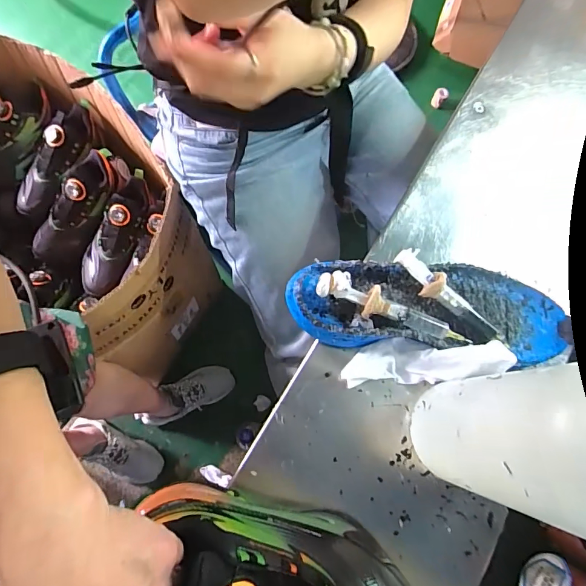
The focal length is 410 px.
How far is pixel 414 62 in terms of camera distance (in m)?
1.48

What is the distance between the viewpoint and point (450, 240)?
464 mm

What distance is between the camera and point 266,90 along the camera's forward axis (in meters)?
0.32

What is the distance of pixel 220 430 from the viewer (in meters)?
1.04

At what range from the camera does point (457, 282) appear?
42.4 centimetres

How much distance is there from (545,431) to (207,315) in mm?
934

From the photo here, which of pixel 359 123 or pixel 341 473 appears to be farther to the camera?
pixel 359 123

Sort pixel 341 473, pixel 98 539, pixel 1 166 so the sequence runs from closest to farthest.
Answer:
pixel 98 539
pixel 341 473
pixel 1 166

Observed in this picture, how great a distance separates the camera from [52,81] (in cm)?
83.6

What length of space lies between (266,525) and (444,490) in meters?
0.18

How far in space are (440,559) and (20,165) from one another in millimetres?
1008

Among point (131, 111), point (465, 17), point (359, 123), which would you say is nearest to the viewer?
point (359, 123)

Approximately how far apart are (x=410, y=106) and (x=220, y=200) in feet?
1.04

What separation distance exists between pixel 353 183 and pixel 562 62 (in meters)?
0.32

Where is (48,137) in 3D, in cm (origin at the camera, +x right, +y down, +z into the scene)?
(-49.1, -31.4, 81.5)

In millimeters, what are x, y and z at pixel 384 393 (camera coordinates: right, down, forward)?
(92, 101, 409)

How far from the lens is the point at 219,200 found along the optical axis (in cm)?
62.3

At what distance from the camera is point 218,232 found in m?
0.65

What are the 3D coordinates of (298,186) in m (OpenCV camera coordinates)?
(0.009, -0.165, 0.629)

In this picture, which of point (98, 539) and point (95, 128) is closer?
point (98, 539)

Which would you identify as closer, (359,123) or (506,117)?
(506,117)

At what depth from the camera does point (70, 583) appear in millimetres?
211

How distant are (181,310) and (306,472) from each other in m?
0.59
